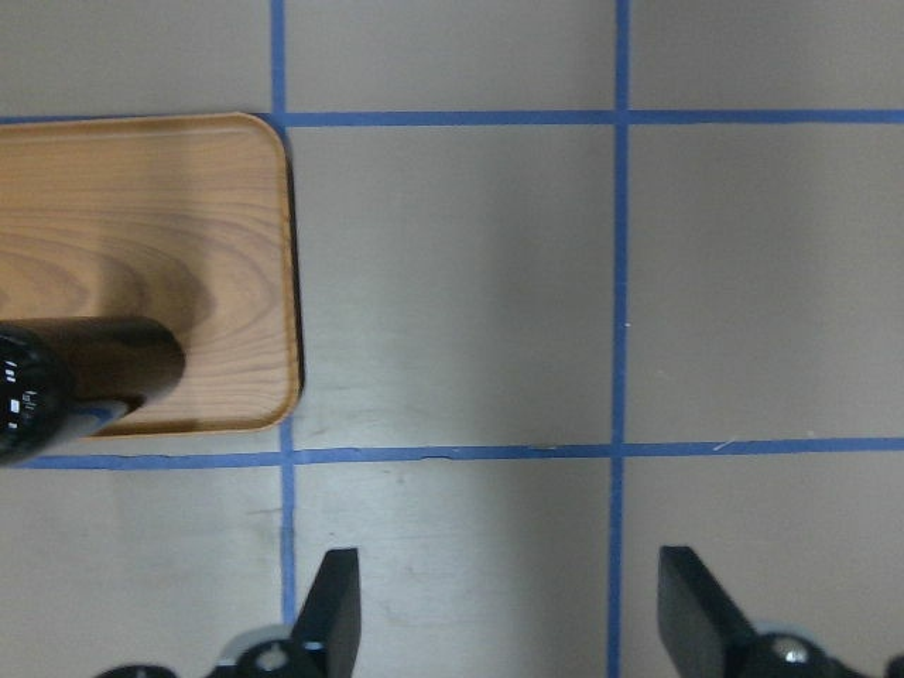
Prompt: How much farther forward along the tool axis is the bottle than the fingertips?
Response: 18.2 centimetres

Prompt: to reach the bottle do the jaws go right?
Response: No

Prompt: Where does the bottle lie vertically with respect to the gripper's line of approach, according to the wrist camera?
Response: Up by 2.2 centimetres

